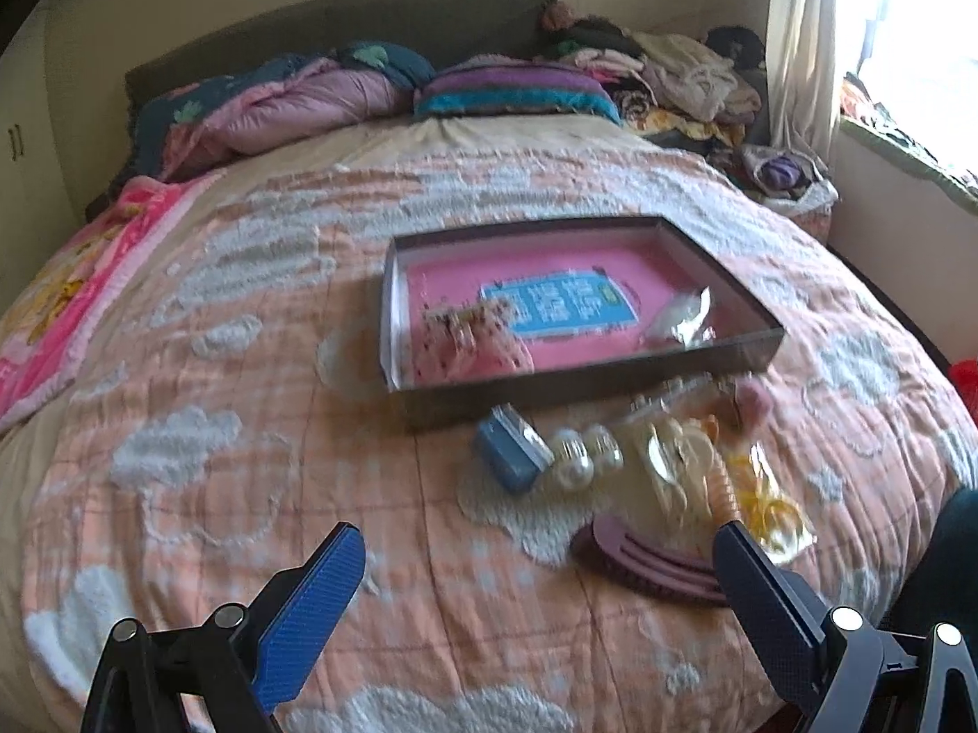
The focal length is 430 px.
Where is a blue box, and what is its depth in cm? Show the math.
Location: (513, 455)
Edges: (482, 422), (538, 477)
Size in the image = √((538 − 482)² + (477 − 422)²) = 78 px
Physical size ≈ 4.4 cm
Depth = focal length × physical size / size in the image = 430 × 4.4 / 78 = 24.3 cm
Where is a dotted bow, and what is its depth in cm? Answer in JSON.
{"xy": [461, 344], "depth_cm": 28.4}
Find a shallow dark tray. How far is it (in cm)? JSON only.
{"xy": [579, 380], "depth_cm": 27.2}
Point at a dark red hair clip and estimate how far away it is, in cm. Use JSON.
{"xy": [648, 566], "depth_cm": 21.7}
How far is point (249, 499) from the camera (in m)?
0.22
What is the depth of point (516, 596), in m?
0.21
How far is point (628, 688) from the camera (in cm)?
18.6
